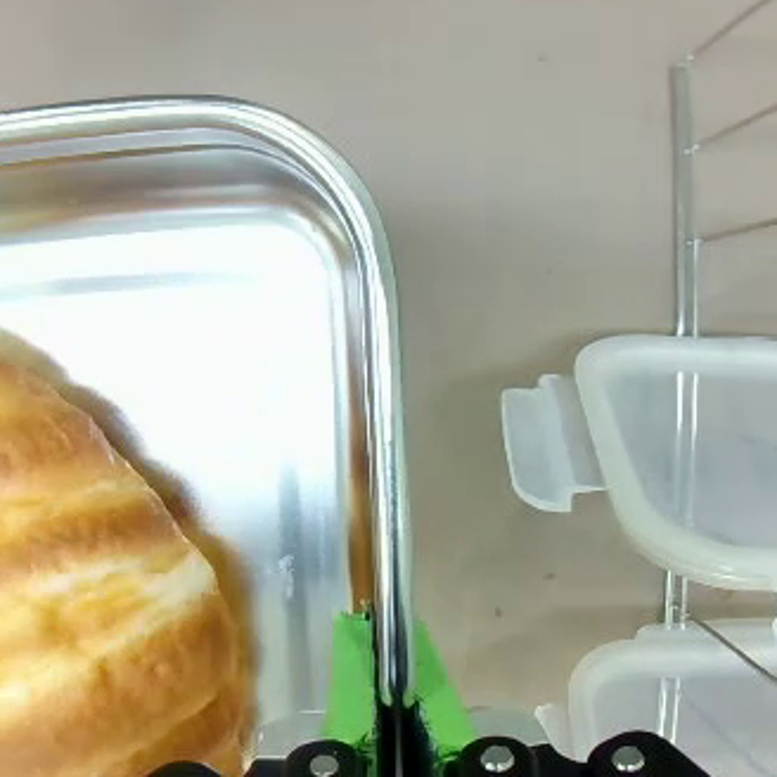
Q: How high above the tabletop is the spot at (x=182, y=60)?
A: ~0.0 cm
